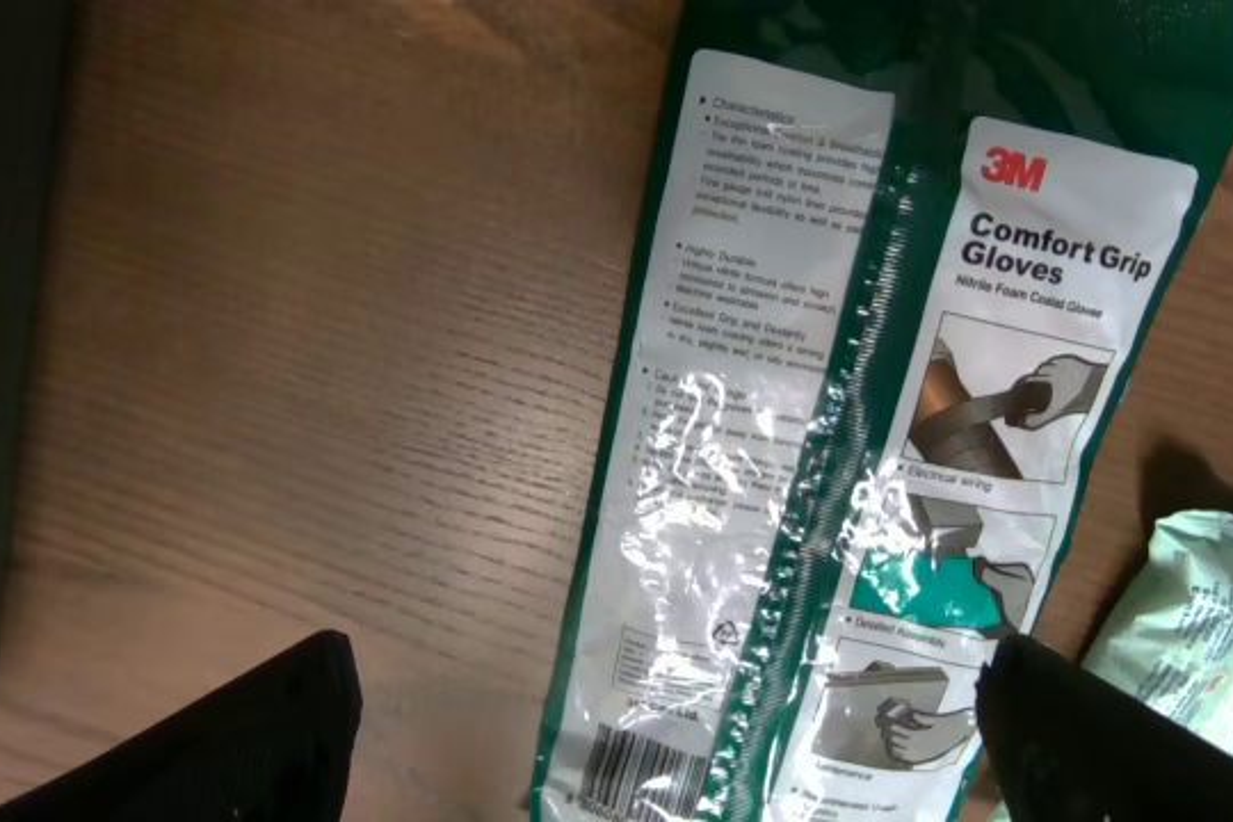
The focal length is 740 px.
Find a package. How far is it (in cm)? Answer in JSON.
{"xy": [939, 163], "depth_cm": 17.8}
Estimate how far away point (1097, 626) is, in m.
0.225
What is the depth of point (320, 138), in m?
0.197
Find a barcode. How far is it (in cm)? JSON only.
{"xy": [645, 777], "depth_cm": 22.8}
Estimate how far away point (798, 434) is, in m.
0.195
